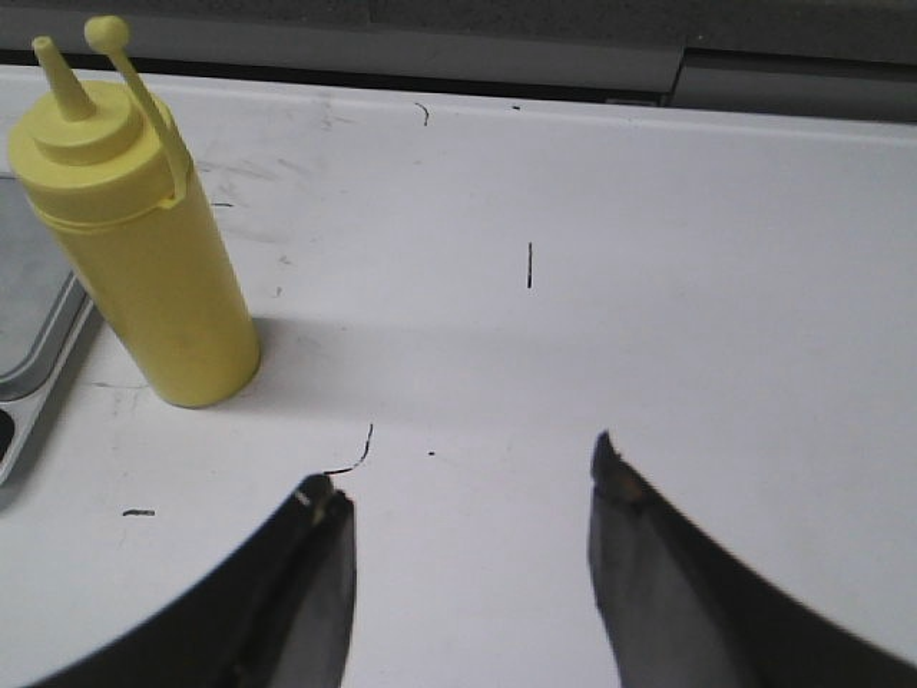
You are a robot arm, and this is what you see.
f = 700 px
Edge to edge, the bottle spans 5.9 cm.
